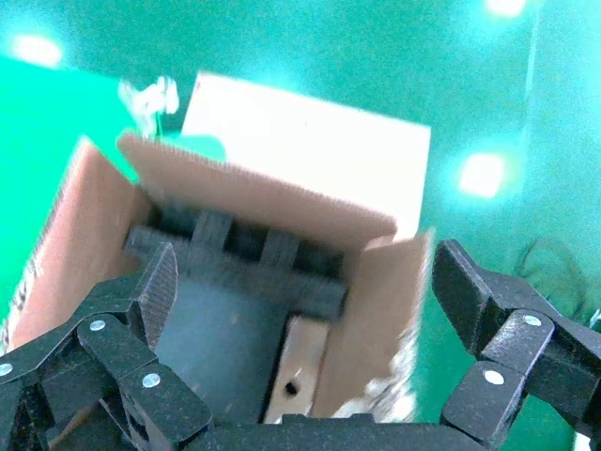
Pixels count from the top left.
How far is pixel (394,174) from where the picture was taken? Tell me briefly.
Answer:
Roughly 48.3 centimeters.
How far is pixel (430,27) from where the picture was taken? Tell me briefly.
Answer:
Roughly 51.4 centimeters.
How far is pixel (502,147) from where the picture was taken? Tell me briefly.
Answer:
Roughly 51.3 centimeters.
